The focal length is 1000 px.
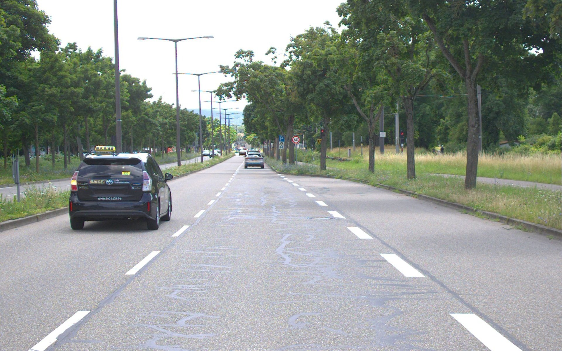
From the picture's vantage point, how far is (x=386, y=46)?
43404 millimetres

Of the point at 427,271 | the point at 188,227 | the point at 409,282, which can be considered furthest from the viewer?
the point at 188,227

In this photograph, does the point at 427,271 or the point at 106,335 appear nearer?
the point at 106,335

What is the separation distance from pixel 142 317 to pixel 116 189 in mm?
9541

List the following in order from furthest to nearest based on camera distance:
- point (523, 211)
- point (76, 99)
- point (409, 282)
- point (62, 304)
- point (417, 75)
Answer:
point (76, 99) > point (417, 75) > point (523, 211) > point (409, 282) > point (62, 304)

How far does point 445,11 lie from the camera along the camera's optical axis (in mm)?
36260

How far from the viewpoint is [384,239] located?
60.3 feet

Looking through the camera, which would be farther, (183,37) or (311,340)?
(183,37)

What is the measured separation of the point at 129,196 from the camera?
18.7 meters

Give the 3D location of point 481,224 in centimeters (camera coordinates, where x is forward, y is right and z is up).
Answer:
(2251, 454, -118)

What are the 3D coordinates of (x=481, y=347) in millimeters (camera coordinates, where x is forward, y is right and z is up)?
(8221, 1660, -1434)

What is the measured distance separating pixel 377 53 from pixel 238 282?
32137 millimetres

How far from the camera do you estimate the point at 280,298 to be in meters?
10.7

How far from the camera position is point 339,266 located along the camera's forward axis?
1391cm

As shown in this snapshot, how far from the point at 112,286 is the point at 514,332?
15.9 feet

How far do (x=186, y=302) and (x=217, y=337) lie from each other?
2.06 m

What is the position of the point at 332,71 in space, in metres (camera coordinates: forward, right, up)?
(67.20, 3.61, 6.71)

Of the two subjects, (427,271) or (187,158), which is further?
(187,158)

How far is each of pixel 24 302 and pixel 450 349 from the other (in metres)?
4.60

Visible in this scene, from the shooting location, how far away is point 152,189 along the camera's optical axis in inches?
744

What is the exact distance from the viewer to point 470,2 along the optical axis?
31.0 meters

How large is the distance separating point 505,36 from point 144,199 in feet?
66.8

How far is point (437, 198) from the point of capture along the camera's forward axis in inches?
1323
